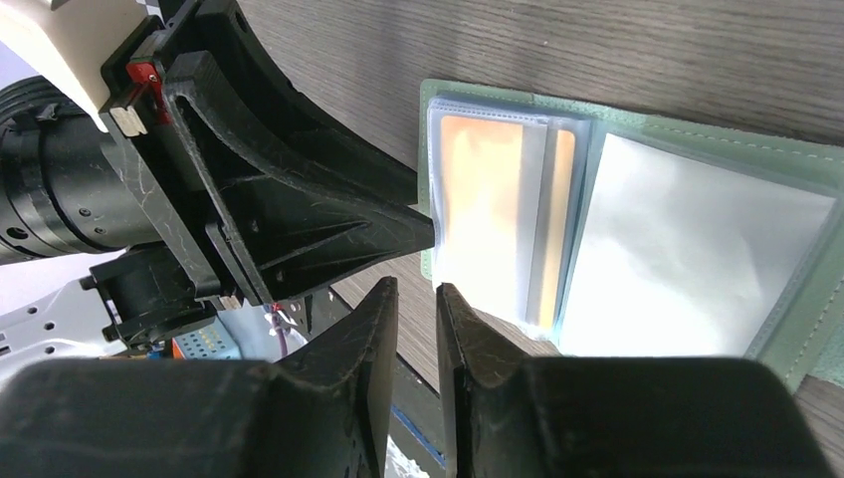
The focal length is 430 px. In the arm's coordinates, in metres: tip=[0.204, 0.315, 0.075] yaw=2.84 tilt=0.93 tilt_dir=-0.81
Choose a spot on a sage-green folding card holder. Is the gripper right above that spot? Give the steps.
Sage-green folding card holder: pixel (804, 319)
Where the gripper would land: (507, 246)
Gap right in the picture ≈ 0.094 m
Gap up in the picture ≈ 0.012 m (measured parallel to the ground, though from here the point appears below the landing spot)
Picture right, in the arm's axes = (cos(yaw), sin(yaw)) = (cos(2.84), sin(2.84)) = (-0.955, 0.297)
Picture up, in the arm's axes = (-sin(yaw), cos(yaw)) = (-0.297, -0.955)
Move = gap right · picture right + gap up · picture up = 0.094 · (-0.955, 0.297) + 0.012 · (-0.297, -0.955) = (-0.093, 0.016) m
Goal = tip + move = (0.204, 0.315) + (-0.093, 0.016) = (0.111, 0.331) m
Distance to move = √((-0.093)² + 0.016²) = 0.094 m
Lined up (within 0.02 m)? 0.094 ≥ 0.02, so no
